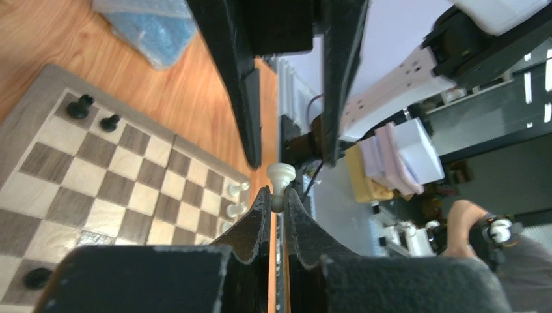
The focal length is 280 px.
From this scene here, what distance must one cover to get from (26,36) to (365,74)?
758 mm

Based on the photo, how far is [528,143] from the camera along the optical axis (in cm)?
390.9

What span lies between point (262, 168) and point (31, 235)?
14.09 inches

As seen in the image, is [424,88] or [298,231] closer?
[298,231]

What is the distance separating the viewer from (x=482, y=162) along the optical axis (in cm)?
425.7

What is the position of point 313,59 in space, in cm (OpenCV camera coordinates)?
(9.1, -28.3, 79.8)

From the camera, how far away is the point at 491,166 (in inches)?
163.12

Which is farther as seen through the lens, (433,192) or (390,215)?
(433,192)

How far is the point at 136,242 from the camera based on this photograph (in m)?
0.277

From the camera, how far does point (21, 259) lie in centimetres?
20.8

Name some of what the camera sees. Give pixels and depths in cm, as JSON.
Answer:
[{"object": "small pale silvery-white chess pawn", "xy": [281, 173], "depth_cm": 15.2}]

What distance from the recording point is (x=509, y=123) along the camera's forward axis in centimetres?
401.7

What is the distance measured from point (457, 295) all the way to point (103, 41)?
43.6 cm

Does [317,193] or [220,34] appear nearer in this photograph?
[220,34]

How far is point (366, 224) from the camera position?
0.867 m

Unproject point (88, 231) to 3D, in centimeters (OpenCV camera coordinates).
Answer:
(-17.1, 6.3, 24.7)

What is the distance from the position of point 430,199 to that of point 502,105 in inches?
70.58

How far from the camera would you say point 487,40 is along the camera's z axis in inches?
13.01
